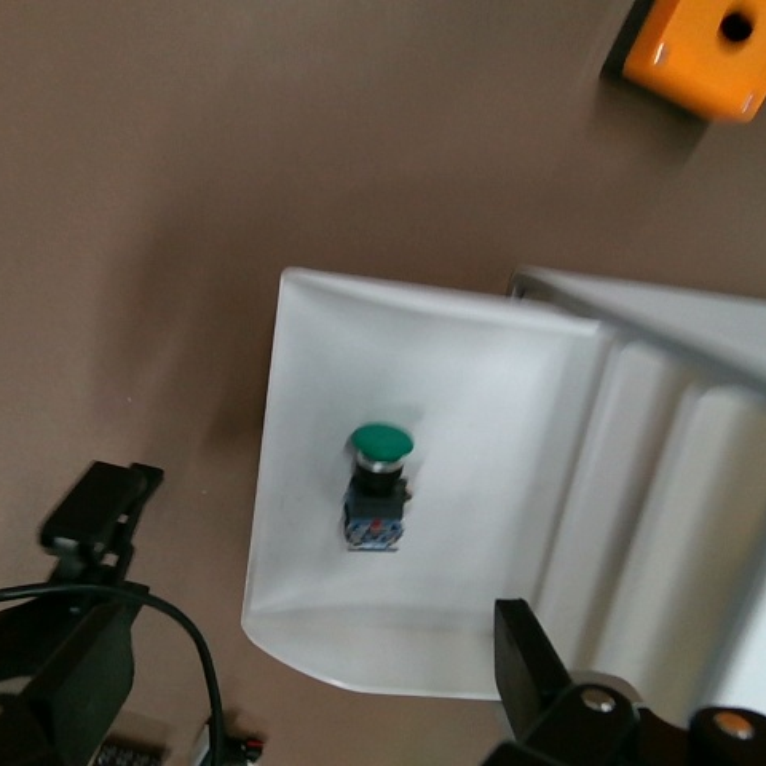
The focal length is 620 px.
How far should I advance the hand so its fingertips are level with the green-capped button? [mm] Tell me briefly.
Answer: It's 245mm.
